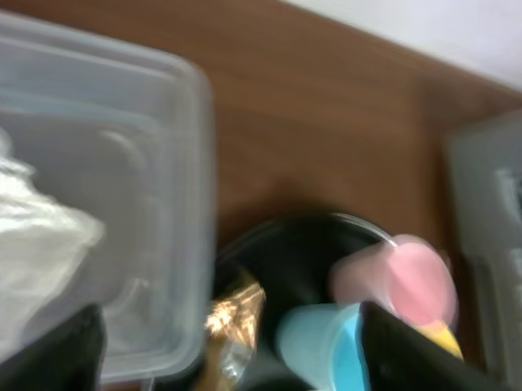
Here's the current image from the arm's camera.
| L/R of the light-blue cup at 318,347 w.r.t. gripper | right |
| camera depth of the shallow black tray at 289,250 (cm) | 35.0 |
| the light-blue cup at 318,347 ahead of fingertips along the tool axis (cm) | 11.5 |
| sideways move to the shallow black tray at 289,250 (cm; count left as positive) | -5.5 |
| the light-blue cup at 318,347 vertical alignment error from the gripper's centerline, hand camera (cm; count down as positive) | 14.3 |
